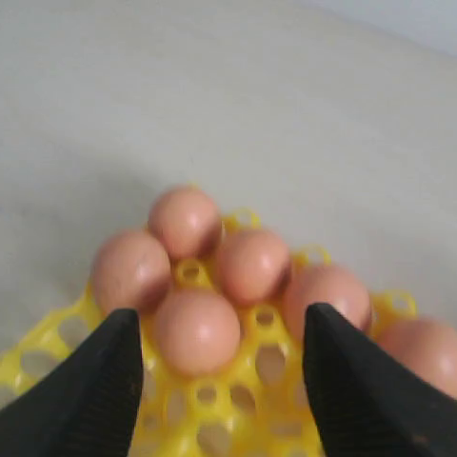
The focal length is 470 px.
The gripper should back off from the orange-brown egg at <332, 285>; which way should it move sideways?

Left

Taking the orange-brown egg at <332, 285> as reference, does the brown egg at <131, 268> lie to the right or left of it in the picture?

Left

